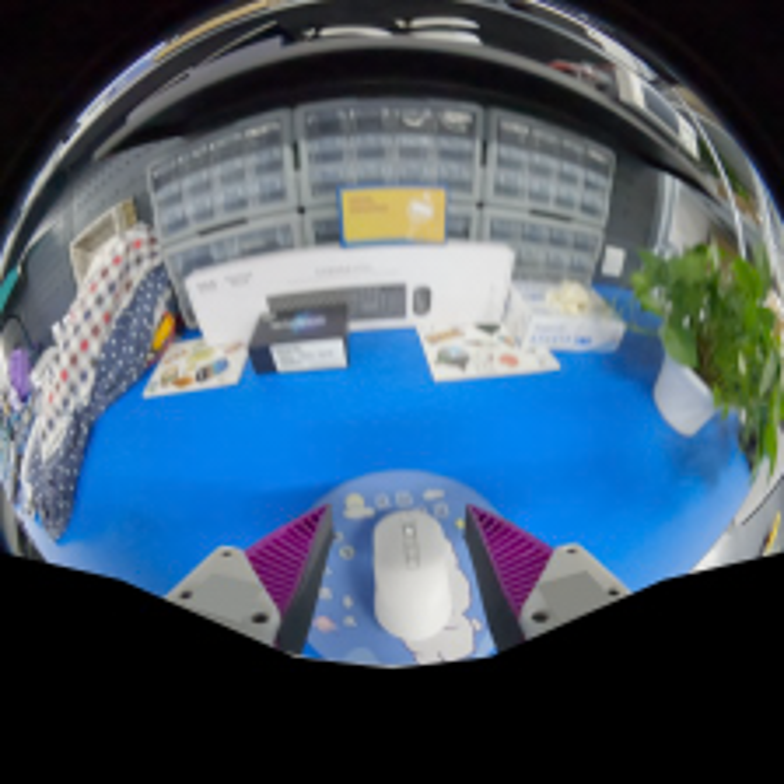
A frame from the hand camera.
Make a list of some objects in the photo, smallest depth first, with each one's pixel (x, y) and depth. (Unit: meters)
blue mouse pad: [344, 628], 0.193 m
white computer mouse: [411, 547], 0.217 m
yellow box: [365, 215], 0.364 m
black box: [295, 337], 0.400 m
tissue box: [530, 316], 0.419 m
white keyboard box: [442, 281], 0.443 m
sticker sheet: [453, 351], 0.448 m
sticker sheet: [190, 365], 0.449 m

